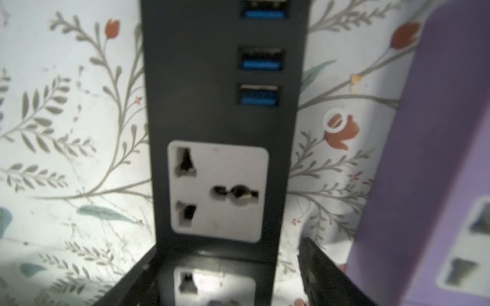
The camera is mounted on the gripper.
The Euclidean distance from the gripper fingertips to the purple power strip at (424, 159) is 8.9 centimeters.
